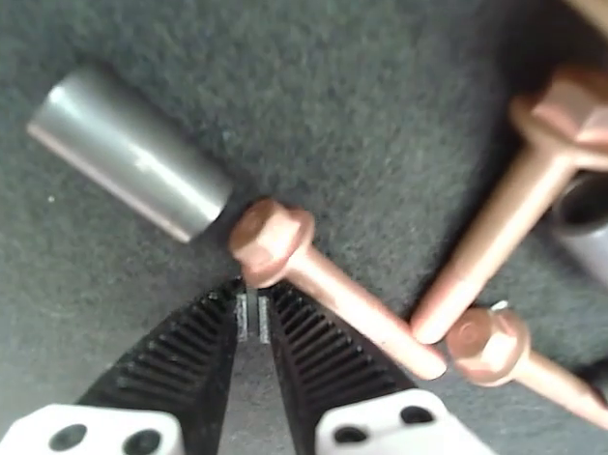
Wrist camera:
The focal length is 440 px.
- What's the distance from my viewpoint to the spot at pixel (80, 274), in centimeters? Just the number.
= 12.1
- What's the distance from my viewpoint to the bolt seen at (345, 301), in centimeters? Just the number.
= 11.7
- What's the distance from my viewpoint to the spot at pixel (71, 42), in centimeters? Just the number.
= 8.8
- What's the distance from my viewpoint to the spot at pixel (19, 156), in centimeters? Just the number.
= 10.1
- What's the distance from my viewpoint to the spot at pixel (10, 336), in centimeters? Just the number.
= 13.7
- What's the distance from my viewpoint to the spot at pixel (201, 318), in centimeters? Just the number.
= 10.4
